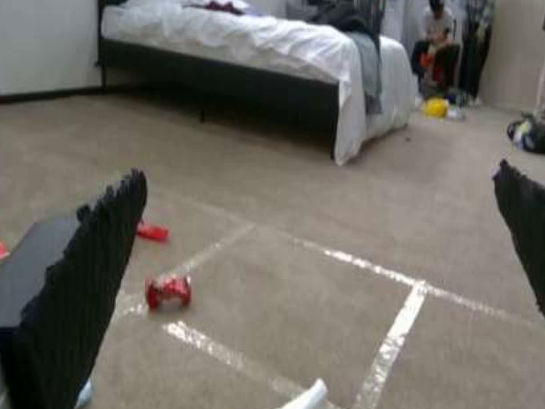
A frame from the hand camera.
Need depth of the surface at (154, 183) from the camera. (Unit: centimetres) 186.6 centimetres
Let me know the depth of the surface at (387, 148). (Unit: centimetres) 286.9 centimetres
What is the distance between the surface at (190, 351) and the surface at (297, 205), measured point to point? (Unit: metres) 0.914 metres
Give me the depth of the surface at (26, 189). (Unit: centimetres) 168.4 centimetres
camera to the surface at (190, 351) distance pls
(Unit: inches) 39.2 inches
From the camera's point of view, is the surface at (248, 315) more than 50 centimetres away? yes
